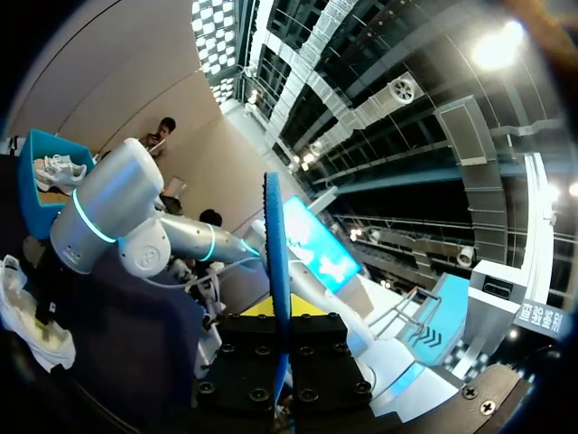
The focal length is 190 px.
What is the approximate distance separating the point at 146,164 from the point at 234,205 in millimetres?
1986

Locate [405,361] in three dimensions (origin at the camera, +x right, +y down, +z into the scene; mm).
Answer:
(308, 365, 327)

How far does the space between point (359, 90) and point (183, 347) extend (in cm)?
490.2

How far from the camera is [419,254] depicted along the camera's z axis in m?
5.06

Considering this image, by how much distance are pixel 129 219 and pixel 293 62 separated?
5.26 meters

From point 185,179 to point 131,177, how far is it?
2.18 meters

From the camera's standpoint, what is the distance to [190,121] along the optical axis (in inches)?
78.04

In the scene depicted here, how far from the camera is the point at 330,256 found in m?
1.79

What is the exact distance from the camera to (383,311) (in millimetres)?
2366

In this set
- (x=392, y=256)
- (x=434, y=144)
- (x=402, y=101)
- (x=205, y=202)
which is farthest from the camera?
(x=392, y=256)

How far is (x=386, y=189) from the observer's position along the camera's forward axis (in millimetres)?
5011

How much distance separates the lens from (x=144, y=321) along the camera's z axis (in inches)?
17.75

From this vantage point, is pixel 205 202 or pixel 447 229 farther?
pixel 447 229

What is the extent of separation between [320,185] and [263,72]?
506.0cm

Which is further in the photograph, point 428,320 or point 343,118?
point 343,118

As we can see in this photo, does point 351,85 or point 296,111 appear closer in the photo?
point 351,85

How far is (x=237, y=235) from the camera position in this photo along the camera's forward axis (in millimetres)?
2084

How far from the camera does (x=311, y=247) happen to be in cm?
182.7

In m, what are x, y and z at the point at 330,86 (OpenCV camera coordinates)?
(1.029, -3.174, 3.605)

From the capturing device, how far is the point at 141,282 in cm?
57.5

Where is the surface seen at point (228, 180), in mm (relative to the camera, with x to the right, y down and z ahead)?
(-679, -478, 2127)

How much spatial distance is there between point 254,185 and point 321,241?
99.7 cm

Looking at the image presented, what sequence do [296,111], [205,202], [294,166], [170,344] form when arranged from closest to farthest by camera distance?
[170,344], [205,202], [296,111], [294,166]
